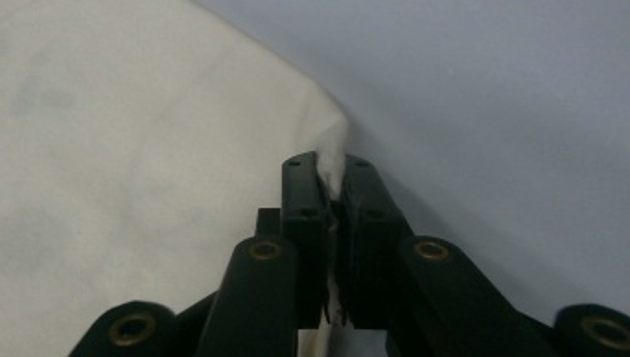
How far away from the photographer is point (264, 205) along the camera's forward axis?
0.331 ft

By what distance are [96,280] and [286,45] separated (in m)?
0.095

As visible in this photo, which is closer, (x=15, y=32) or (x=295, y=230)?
(x=295, y=230)

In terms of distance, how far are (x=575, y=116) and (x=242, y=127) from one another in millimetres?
100

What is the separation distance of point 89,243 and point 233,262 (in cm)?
6.8

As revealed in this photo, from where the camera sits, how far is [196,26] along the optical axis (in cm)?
14.2

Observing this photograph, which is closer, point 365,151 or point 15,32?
point 365,151

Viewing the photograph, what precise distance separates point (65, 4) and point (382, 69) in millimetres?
127

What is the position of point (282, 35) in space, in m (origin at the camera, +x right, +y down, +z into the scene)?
(-0.011, -0.050, 0.138)

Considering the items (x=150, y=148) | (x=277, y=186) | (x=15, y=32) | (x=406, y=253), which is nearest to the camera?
(x=406, y=253)

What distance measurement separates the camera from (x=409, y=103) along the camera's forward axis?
4.98 inches

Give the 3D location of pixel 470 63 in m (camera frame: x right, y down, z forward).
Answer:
(0.050, -0.037, 0.131)

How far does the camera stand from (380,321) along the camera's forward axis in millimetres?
81

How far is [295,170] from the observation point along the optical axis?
93 mm

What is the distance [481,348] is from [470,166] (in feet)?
0.241

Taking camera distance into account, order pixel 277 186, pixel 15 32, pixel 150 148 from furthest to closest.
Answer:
1. pixel 15 32
2. pixel 150 148
3. pixel 277 186

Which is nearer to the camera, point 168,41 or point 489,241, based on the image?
point 489,241

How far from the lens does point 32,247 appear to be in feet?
0.370

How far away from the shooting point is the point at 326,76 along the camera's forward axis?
0.430 ft

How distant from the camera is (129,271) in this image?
0.109 m

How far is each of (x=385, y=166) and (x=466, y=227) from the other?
0.089 ft

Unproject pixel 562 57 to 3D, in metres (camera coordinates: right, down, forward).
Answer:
(0.078, -0.038, 0.131)

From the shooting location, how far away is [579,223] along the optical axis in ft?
0.365
